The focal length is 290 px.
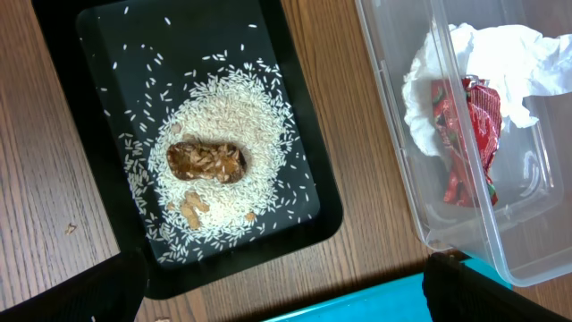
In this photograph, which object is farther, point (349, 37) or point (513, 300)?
point (349, 37)

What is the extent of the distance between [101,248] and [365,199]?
259mm

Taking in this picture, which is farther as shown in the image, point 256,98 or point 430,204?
point 430,204

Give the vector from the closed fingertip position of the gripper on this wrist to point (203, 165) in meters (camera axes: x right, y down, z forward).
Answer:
(-0.073, -0.031, 0.163)

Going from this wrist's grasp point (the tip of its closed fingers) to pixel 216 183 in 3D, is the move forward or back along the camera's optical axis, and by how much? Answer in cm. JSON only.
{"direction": "forward", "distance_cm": 18.0}

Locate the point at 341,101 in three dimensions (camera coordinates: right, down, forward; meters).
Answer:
(0.057, -0.063, 0.301)

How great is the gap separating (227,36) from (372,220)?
0.24 metres

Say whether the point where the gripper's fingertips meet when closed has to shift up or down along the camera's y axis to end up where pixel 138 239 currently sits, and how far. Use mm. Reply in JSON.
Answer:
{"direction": "down", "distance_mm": 35}

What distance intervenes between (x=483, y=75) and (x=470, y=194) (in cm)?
13.8

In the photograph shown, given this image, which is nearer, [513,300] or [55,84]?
[513,300]

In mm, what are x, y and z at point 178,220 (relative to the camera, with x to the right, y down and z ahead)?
(-101, 55, 271)

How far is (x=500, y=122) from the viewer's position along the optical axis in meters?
0.27

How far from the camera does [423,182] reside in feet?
1.01

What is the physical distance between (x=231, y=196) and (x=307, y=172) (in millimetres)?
78

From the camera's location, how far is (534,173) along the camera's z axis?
0.34 metres

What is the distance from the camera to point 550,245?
0.852 ft

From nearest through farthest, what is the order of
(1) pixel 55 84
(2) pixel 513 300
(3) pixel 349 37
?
(2) pixel 513 300 → (1) pixel 55 84 → (3) pixel 349 37

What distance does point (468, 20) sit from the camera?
320mm

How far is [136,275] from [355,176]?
247mm

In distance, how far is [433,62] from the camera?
0.25 m

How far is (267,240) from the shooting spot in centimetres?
28.5

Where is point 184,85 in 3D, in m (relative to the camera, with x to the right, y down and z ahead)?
(-0.095, -0.072, 0.271)

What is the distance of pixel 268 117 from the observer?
28.5cm

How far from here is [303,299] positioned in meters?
0.30

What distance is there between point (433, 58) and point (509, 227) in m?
0.22

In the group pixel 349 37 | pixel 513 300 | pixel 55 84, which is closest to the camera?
pixel 513 300

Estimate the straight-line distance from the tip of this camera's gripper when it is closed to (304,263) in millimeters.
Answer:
214
